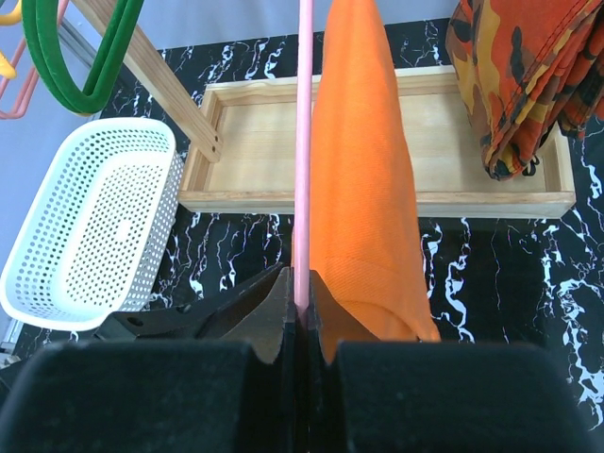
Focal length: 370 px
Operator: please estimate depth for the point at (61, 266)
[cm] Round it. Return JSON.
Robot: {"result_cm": 65}
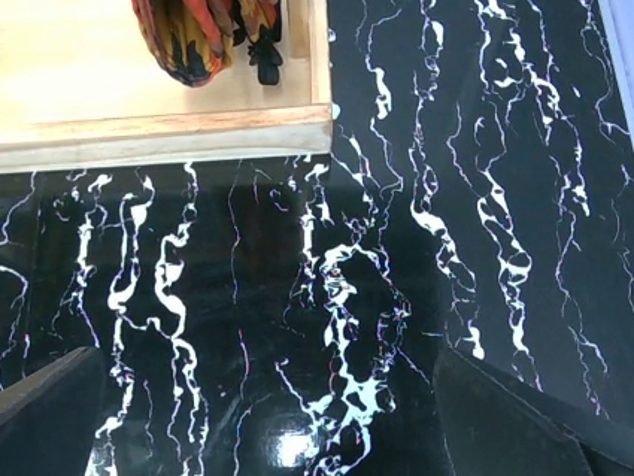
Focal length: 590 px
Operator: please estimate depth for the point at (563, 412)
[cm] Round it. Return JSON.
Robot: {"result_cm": 10}
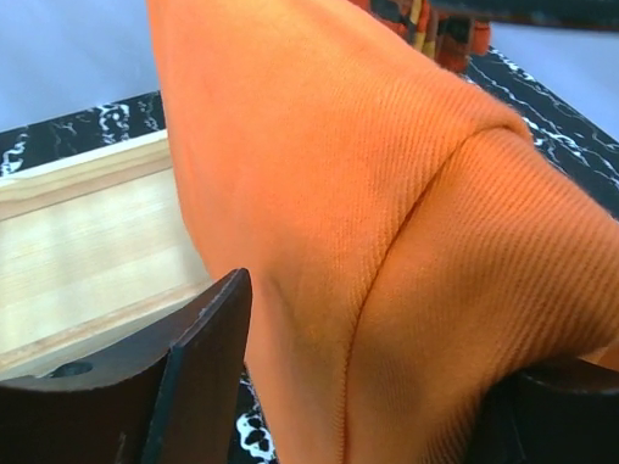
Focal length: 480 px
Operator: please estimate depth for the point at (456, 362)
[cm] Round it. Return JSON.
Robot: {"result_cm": 9}
